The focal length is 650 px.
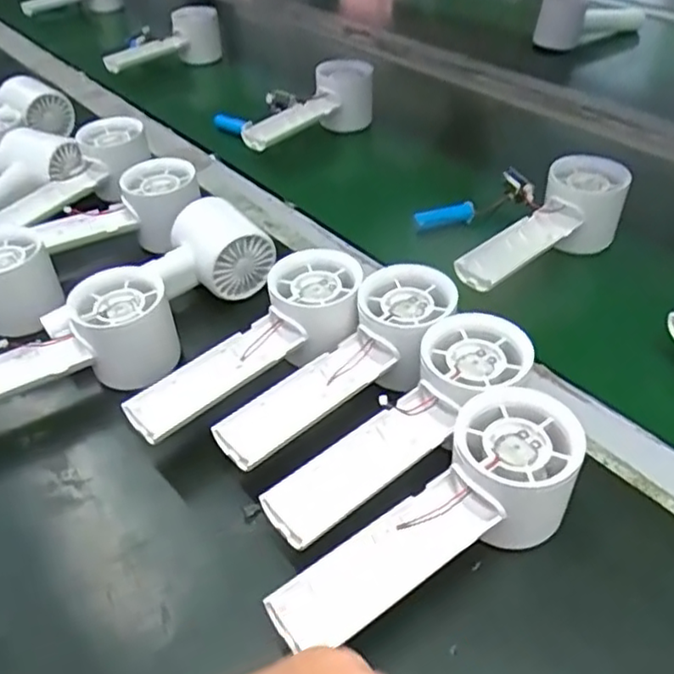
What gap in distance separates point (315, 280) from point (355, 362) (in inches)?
2.58

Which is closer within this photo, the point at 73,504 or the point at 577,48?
the point at 73,504

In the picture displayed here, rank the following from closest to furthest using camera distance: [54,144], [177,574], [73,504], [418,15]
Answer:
[177,574] → [73,504] → [54,144] → [418,15]

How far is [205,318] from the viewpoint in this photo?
18.67 inches

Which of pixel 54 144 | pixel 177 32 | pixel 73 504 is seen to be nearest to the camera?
pixel 73 504

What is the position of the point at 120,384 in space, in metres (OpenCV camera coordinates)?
(-0.134, 0.029, 0.405)

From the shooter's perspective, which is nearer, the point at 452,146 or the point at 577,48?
the point at 577,48

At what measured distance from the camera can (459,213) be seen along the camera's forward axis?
0.538m

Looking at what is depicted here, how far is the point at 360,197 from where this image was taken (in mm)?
823

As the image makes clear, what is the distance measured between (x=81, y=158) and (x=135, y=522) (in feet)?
1.157

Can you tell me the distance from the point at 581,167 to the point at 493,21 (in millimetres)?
879

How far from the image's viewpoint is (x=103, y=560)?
31.7 cm

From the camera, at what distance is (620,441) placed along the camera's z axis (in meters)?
0.361

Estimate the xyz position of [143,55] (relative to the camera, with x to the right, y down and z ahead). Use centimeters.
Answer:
(-23.2, -33.7, 78.3)

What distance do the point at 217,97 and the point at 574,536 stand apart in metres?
0.799

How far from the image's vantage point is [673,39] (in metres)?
0.890

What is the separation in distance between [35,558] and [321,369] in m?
0.175

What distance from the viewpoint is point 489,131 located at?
1504 mm

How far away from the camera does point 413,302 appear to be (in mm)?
386

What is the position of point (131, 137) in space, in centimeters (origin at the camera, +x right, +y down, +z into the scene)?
(-17.6, -17.1, 56.1)

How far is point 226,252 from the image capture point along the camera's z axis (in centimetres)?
43.6

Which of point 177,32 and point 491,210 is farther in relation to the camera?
point 177,32

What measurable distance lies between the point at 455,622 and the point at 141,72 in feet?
2.429
